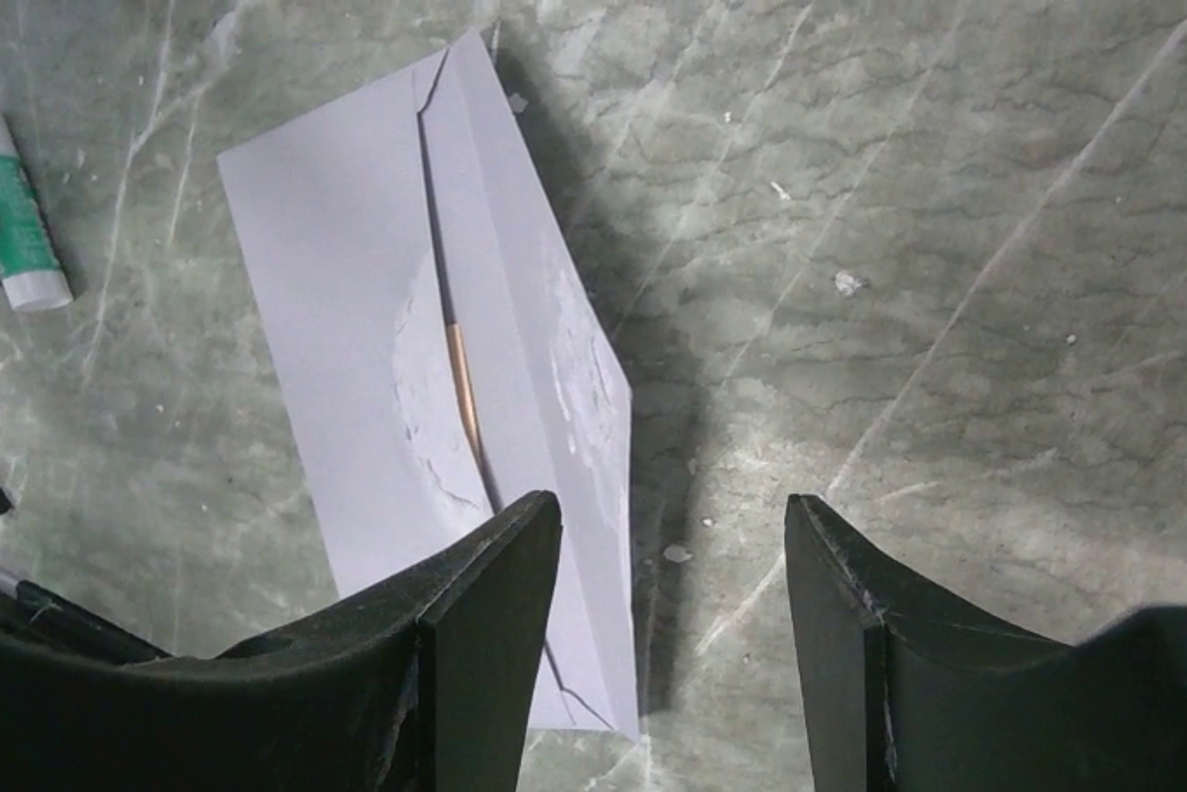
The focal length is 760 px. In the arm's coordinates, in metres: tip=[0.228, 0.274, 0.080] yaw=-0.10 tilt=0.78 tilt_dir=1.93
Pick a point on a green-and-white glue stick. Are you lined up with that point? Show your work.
Green-and-white glue stick: pixel (32, 252)
Where the gripper would land if lowered vertically: (782, 439)
Error right in the image ≈ -0.309 m
Error up in the image ≈ 0.055 m
Image right, in the arm's axes = (cos(yaw), sin(yaw)) = (cos(-0.10), sin(-0.10)) = (0.995, -0.100)
Image up, in the arm's axes = (-sin(yaw), cos(yaw)) = (0.100, 0.995)
Move = error right × image right + error up × image up = -0.309 × (0.995, -0.100) + 0.055 × (0.100, 0.995) = (-0.302, 0.086) m
New position = tip + move = (0.228, 0.274) + (-0.302, 0.086) = (-0.074, 0.360) m
Length of the move = √((-0.302)² + 0.086²) = 0.314 m
Lined up (within 0.02 m)? 0.314 ≥ 0.02, so no
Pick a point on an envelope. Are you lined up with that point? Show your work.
Envelope: pixel (396, 227)
Where the gripper would land if lowered vertically: (782, 439)
Error right in the image ≈ -0.129 m
Error up in the image ≈ 0.060 m
Image right, in the arm's axes = (cos(yaw), sin(yaw)) = (cos(-0.10), sin(-0.10)) = (0.995, -0.100)
Image up, in the arm's axes = (-sin(yaw), cos(yaw)) = (0.100, 0.995)
Move = error right × image right + error up × image up = -0.129 × (0.995, -0.100) + 0.060 × (0.100, 0.995) = (-0.122, 0.073) m
New position = tip + move = (0.228, 0.274) + (-0.122, 0.073) = (0.106, 0.347) m
Length of the move = √((-0.122)² + 0.073²) = 0.142 m
Lined up (within 0.02 m)? 0.142 ≥ 0.02, so no
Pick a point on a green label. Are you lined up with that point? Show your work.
Green label: pixel (6, 199)
Where the gripper would land if lowered vertically: (782, 439)
Error right in the image ≈ -0.316 m
Error up in the image ≈ 0.076 m
Image right, in the arm's axes = (cos(yaw), sin(yaw)) = (cos(-0.10), sin(-0.10)) = (0.995, -0.100)
Image up, in the arm's axes = (-sin(yaw), cos(yaw)) = (0.100, 0.995)
Move = error right × image right + error up × image up = -0.316 × (0.995, -0.100) + 0.076 × (0.100, 0.995) = (-0.307, 0.107) m
New position = tip + move = (0.228, 0.274) + (-0.307, 0.107) = (-0.079, 0.381) m
Length of the move = √((-0.307)² + 0.107²) = 0.325 m
Lined up (within 0.02 m)? 0.325 ≥ 0.02, so no
